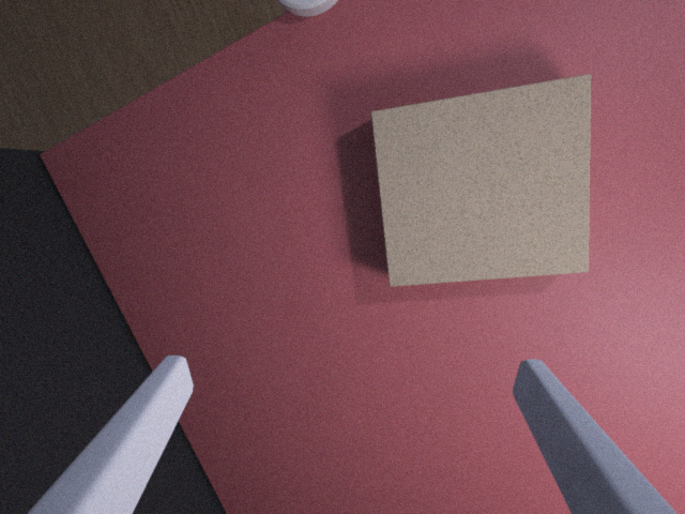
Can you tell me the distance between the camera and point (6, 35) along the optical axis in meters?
1.111

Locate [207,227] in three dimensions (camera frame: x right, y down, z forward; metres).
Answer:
(-0.174, -0.038, 0.448)

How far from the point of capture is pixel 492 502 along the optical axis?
0.465 meters

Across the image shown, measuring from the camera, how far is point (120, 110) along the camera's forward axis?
0.433m

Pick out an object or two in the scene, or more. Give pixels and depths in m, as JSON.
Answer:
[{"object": "box", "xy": [486, 183], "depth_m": 0.343}]

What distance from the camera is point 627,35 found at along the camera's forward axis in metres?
0.329

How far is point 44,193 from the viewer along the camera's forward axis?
0.467 meters

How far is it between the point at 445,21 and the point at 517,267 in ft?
0.848

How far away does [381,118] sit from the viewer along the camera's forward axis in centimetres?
34.6

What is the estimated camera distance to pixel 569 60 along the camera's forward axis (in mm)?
341

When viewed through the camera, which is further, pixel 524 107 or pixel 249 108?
pixel 249 108

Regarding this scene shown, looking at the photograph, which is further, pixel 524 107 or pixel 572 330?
pixel 572 330

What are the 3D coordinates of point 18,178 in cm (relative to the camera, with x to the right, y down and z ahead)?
(-41.1, -10.0, 44.2)

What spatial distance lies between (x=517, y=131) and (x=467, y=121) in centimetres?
4.7

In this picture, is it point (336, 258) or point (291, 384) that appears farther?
point (291, 384)

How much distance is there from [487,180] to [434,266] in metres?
0.100

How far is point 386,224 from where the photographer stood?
0.369m

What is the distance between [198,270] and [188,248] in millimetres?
31
